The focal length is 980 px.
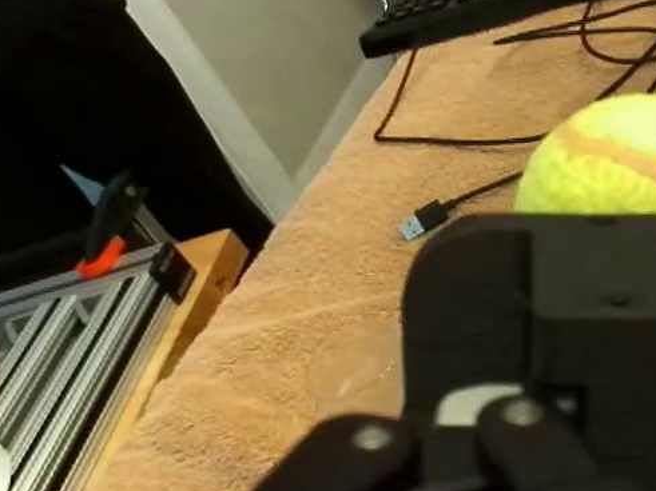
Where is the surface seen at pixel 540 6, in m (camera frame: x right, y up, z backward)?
(0.168, 0.192, -0.768)

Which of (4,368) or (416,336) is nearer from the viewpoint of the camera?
(416,336)

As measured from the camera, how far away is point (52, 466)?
26.37 inches

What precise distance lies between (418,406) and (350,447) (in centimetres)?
3.9

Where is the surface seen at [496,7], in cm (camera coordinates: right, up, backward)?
(13.6, 19.4, -78.9)

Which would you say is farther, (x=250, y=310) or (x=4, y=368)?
(x=4, y=368)

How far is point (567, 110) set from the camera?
0.636 m

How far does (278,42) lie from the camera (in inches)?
97.26

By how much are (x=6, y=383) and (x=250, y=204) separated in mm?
992

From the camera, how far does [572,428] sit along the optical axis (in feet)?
0.394

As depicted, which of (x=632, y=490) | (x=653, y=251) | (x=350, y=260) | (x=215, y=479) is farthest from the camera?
(x=350, y=260)

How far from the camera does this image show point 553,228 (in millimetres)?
154

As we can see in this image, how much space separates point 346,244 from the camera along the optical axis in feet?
2.135

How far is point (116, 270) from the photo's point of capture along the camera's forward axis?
831 mm

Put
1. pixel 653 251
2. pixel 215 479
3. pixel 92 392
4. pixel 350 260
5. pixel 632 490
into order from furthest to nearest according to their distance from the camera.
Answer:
pixel 92 392
pixel 350 260
pixel 215 479
pixel 653 251
pixel 632 490

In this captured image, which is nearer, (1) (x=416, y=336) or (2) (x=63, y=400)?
(1) (x=416, y=336)

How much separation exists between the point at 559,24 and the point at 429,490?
665mm

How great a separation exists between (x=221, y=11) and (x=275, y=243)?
1.717m

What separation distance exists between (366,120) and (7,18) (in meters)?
0.816

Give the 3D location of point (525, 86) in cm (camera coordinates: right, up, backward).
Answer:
(14.1, 11.5, -69.0)

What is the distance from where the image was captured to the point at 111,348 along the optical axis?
2.441 ft

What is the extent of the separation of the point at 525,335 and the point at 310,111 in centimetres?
241.6

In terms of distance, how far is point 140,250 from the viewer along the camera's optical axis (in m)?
0.828
